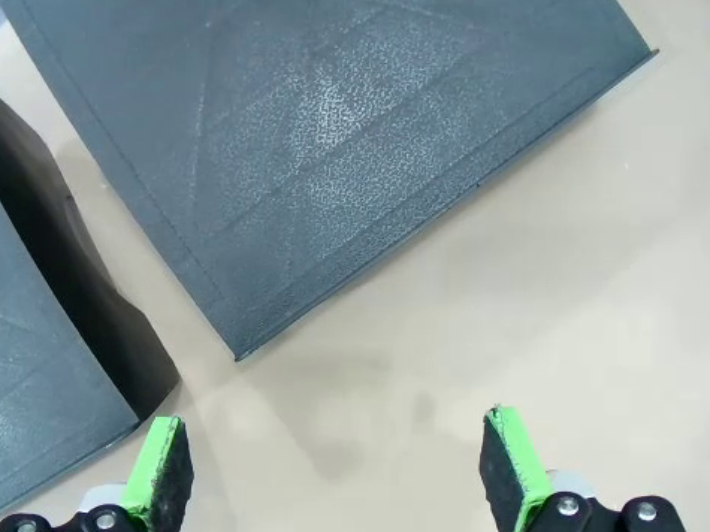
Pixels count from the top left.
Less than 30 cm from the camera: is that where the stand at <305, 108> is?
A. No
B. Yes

B

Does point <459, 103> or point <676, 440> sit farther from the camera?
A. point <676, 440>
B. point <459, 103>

A

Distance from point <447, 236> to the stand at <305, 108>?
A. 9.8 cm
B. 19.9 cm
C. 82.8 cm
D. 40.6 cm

A

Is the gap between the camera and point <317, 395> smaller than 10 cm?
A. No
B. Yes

A

